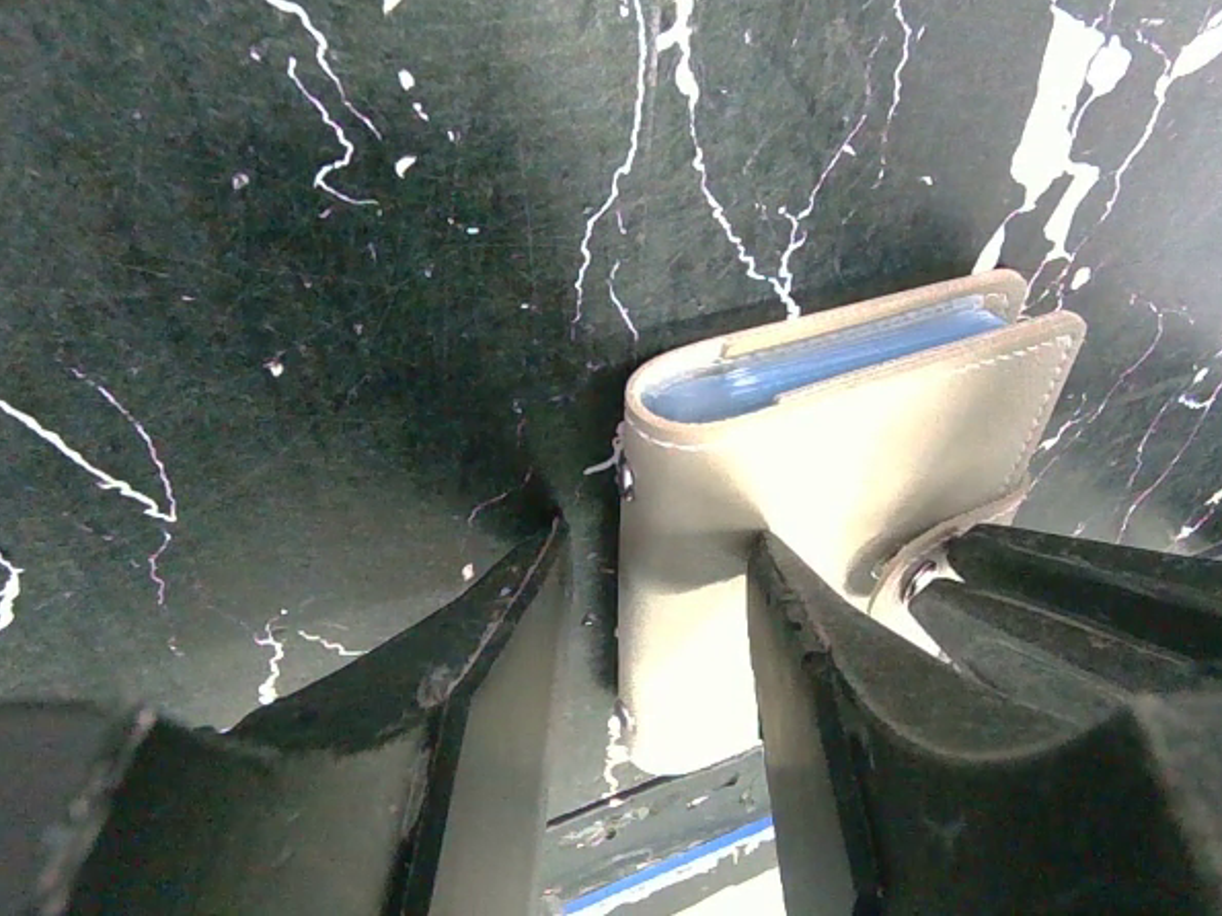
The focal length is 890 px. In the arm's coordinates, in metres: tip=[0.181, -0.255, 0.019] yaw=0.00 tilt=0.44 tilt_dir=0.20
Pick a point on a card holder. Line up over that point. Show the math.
Card holder: at (841, 424)
Where the gripper would land: (651, 537)
Error right in the image ≈ 0.025 m
Error up in the image ≈ 0.026 m
Image right, in the arm's axes = (cos(yaw), sin(yaw)) = (cos(0.00), sin(0.00)) = (1.000, 0.000)
Image up, in the arm's axes = (-sin(yaw), cos(yaw)) = (0.000, 1.000)
Move = error right × image right + error up × image up = 0.025 × (1.000, 0.000) + 0.026 × (0.000, 1.000) = (0.025, 0.026) m
New position = tip + move = (0.181, -0.255) + (0.025, 0.026) = (0.206, -0.229) m
Length of the move = √(0.025² + 0.026²) = 0.036 m
Already lined up (within 0.02 m)? 0.036 ≥ 0.02, so no
